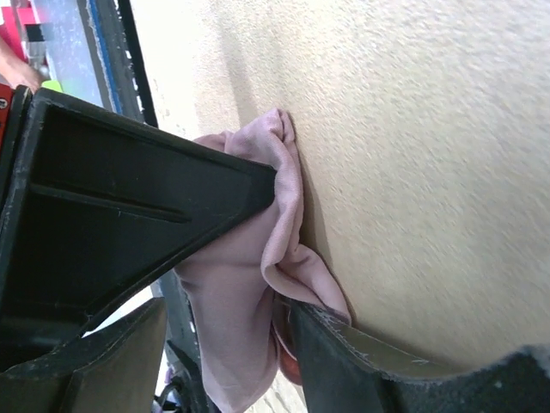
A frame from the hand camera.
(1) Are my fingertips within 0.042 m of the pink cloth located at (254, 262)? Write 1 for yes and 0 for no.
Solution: 1
